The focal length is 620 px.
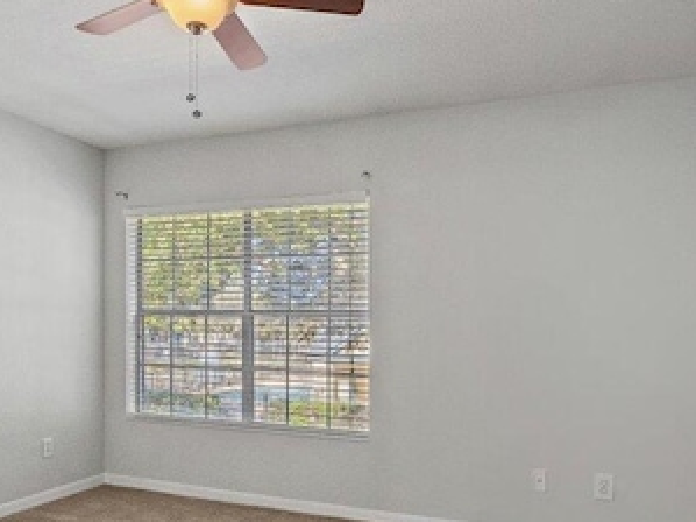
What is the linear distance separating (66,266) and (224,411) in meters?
1.59

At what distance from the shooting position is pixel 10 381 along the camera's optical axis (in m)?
4.06

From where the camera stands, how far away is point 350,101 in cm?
395

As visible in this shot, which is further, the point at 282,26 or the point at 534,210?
the point at 534,210

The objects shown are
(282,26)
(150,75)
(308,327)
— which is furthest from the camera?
(308,327)

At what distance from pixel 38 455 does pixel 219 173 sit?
2.38 m

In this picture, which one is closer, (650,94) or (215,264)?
(650,94)

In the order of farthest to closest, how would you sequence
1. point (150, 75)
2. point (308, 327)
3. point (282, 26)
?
point (308, 327), point (150, 75), point (282, 26)

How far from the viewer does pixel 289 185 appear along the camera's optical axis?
172 inches

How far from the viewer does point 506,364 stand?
3692 mm

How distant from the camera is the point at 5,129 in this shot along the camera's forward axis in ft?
13.7

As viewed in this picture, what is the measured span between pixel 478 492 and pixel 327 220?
201cm

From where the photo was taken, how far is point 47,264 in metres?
4.43

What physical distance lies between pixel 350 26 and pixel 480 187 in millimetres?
1345

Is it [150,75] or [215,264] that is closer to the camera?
[150,75]

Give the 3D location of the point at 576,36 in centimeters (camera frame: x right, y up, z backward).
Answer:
(107, 104, -309)

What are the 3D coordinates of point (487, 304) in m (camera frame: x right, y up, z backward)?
(0.84, -0.28, -3.78)

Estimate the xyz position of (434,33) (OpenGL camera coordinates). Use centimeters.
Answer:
(40, 104, -307)

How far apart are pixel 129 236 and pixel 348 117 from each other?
1.96 meters

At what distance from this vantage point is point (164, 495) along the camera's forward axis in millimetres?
4416

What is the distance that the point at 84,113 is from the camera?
4.20 metres

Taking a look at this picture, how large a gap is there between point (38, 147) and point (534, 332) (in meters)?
3.57

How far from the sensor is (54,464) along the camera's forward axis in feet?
14.2
